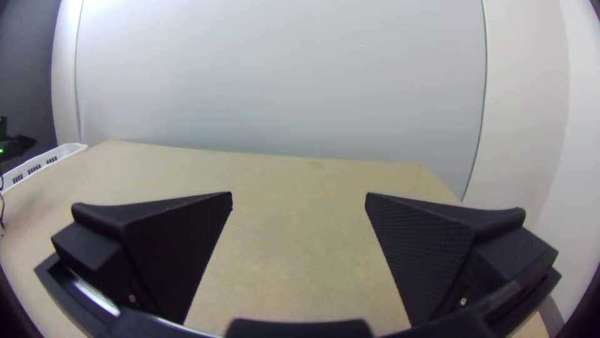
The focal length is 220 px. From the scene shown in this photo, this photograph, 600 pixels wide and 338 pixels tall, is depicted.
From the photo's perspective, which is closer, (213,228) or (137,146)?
(213,228)

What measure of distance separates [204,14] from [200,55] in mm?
135

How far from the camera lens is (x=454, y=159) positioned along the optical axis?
0.599 meters

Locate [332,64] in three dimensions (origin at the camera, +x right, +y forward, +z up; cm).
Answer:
(8.5, 55.1, 21.5)

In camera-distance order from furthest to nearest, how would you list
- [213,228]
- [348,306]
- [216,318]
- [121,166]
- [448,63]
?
[448,63] → [121,166] → [348,306] → [216,318] → [213,228]

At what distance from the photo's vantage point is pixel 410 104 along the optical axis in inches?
22.19

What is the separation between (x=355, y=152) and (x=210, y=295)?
52.7cm

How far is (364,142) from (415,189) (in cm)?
23.3

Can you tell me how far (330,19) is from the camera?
515 millimetres

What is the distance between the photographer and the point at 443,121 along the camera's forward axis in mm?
568

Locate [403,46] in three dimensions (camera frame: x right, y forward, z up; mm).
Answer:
(293, 518, 277)

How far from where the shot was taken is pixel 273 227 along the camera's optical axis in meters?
0.297

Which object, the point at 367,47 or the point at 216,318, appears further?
the point at 367,47

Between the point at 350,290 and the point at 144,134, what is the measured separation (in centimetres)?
81.5

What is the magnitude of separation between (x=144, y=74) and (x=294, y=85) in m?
0.553

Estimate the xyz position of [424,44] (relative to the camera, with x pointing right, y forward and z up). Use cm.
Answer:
(36.7, 50.9, 29.2)

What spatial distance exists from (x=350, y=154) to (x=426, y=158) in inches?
10.22

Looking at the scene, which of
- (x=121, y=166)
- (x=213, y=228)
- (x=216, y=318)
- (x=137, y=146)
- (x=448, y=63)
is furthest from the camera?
(x=137, y=146)

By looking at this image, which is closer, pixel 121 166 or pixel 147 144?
pixel 121 166

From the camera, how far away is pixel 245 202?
14.13 inches

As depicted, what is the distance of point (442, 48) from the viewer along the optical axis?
50.5 cm

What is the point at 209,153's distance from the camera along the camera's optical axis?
0.586 m

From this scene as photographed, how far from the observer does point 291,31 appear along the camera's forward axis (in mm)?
533
